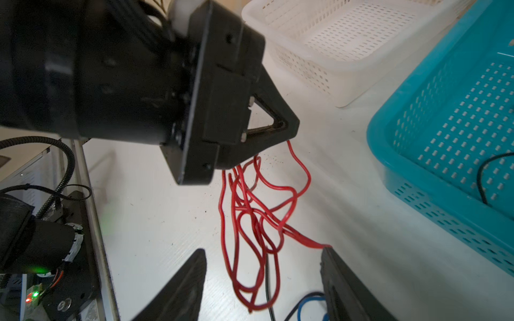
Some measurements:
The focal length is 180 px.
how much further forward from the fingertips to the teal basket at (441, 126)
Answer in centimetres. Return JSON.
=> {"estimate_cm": 17.1}
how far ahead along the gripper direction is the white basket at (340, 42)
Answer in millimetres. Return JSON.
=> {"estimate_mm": 370}
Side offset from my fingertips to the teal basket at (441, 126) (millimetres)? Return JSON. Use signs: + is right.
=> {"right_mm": 239}
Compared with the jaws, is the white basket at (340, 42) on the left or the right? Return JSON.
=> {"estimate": "right"}
